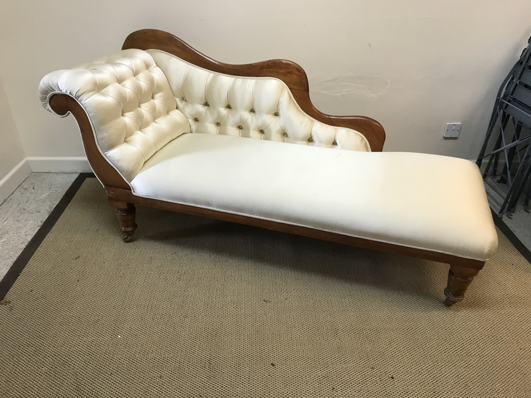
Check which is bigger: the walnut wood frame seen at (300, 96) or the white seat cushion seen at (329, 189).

walnut wood frame

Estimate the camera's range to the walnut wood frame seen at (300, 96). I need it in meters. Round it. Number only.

1.8

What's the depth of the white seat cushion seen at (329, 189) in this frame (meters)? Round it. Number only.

1.6

